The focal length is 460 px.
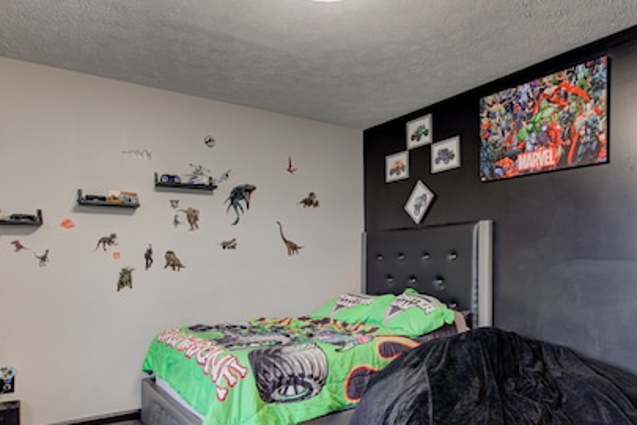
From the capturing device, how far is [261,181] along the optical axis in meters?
4.19

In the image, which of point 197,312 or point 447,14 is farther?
point 197,312

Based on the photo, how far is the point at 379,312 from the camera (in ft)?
11.3

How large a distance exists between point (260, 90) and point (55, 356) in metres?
2.39

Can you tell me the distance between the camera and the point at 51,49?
3.24m

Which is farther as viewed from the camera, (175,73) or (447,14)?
(175,73)

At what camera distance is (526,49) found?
9.40ft

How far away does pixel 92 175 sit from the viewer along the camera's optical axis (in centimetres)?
358

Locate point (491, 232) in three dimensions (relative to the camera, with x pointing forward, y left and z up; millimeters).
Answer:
(3244, -1268, -144)

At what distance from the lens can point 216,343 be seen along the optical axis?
277 centimetres

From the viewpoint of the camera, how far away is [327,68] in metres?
3.32

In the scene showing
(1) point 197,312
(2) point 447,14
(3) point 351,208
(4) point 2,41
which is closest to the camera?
(2) point 447,14

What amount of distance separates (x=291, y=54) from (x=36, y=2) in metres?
1.33

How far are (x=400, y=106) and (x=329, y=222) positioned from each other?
1.27 m

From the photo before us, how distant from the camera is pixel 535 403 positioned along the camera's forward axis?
211 cm

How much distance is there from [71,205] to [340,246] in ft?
7.27

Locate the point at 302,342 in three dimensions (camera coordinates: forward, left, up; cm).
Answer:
(274, 9, -78)

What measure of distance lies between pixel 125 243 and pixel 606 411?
330cm

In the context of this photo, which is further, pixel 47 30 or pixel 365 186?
pixel 365 186

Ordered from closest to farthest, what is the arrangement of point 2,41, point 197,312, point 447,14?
point 447,14, point 2,41, point 197,312

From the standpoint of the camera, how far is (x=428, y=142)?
395 cm

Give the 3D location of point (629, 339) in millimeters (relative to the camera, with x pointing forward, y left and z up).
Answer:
(2368, -1772, -716)

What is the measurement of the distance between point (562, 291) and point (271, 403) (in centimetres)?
191
